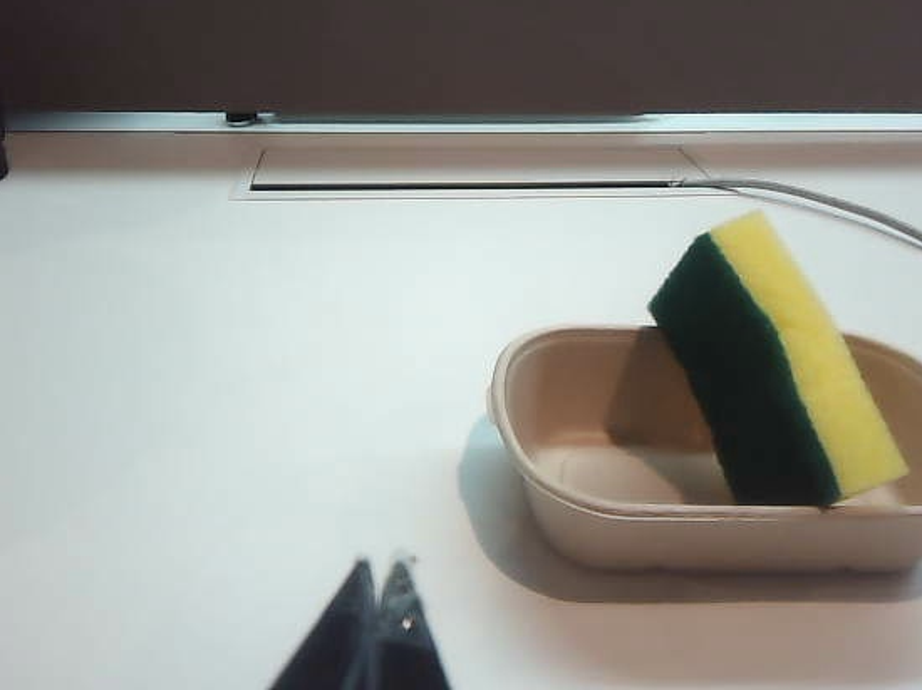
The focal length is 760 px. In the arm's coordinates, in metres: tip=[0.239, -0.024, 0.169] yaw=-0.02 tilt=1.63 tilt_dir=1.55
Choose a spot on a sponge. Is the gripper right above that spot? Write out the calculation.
Sponge: at (802, 434)
Spot straight below the gripper: below the picture
Gap right in the picture ≈ 0.125 m
Gap up in the picture ≈ 0.140 m
Picture right, in the arm's axes = (cos(yaw), sin(yaw)) = (cos(-0.02), sin(-0.02)) = (1.000, -0.020)
Picture up, in the arm's axes = (-sin(yaw), cos(yaw)) = (0.020, 1.000)
Move = gap right × picture right + gap up × picture up = 0.125 × (1.000, -0.020) + 0.140 × (0.020, 1.000) = (0.128, 0.138) m
Target = tip + move = (0.239, -0.024) + (0.128, 0.138) = (0.367, 0.114) m
Length of the move = √(0.128² + 0.138²) = 0.188 m
Lined up (within 0.02 m)? 0.188 ≥ 0.02, so no
